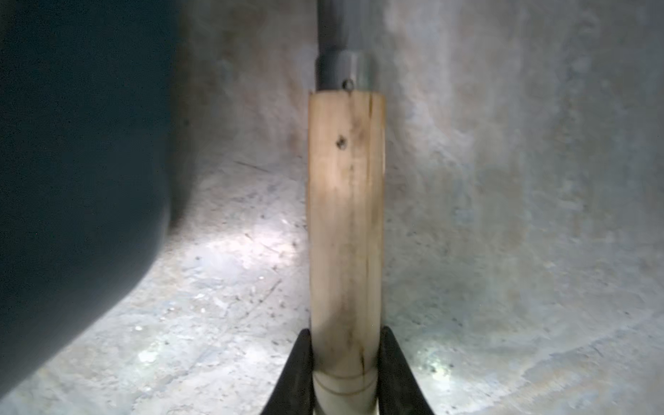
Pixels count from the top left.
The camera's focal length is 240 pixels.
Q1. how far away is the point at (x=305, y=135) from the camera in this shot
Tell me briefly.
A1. The range from the camera to the point at (x=305, y=135) is 7.7 centimeters.

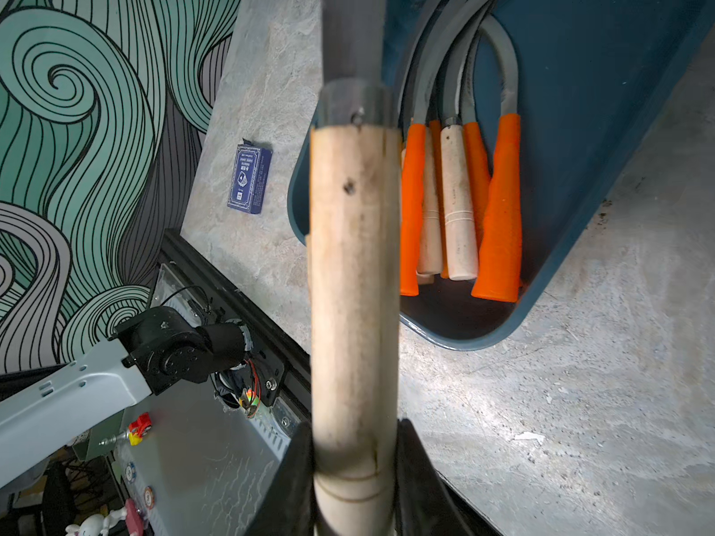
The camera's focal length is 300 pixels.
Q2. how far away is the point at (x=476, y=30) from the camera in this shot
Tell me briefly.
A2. The range from the camera to the point at (x=476, y=30) is 28.8 centimeters.

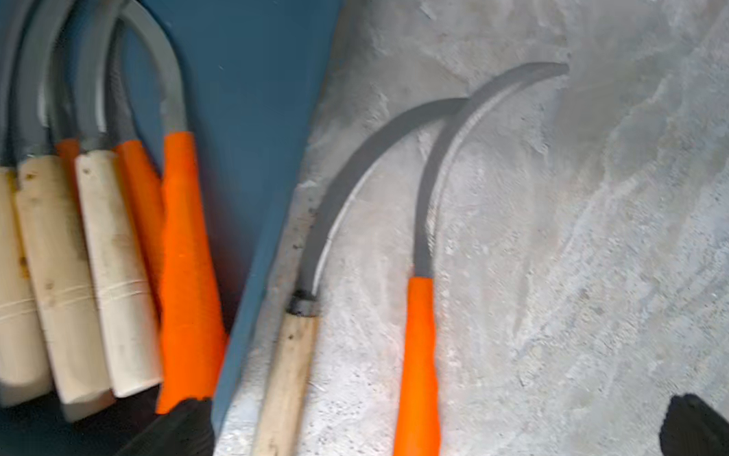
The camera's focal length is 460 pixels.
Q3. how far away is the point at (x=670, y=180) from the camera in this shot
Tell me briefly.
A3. The range from the camera to the point at (x=670, y=180) is 29.0 centimeters.

